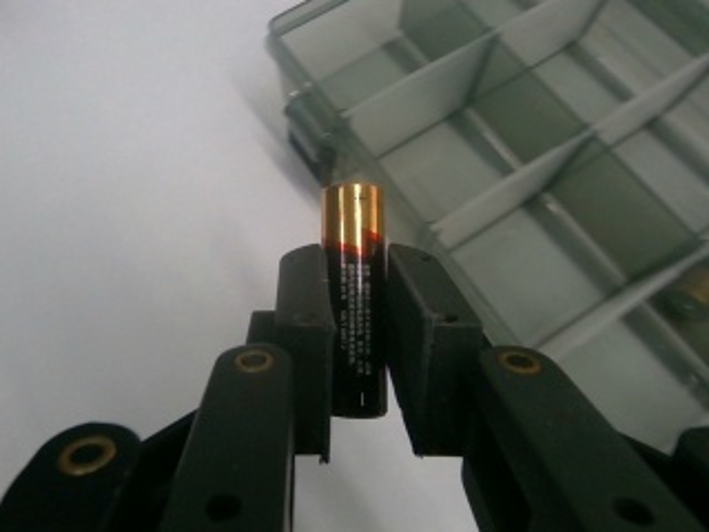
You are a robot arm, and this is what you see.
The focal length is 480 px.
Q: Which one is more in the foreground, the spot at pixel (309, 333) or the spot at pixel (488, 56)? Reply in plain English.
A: The spot at pixel (309, 333), by the look of it.
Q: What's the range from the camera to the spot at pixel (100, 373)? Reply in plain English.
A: Estimated at 17.0cm.
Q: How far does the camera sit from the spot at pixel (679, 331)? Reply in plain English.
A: It's about 17.6cm away.
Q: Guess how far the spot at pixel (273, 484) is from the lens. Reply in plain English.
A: Estimated at 4.7cm.
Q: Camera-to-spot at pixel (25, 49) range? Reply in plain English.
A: About 21.4cm from the camera.
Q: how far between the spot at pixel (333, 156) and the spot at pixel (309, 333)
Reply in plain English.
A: Close to 11.3cm.
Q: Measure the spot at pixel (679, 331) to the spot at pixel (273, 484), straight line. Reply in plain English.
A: ~17.5cm
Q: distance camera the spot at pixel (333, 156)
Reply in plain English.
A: Approximately 17.3cm.
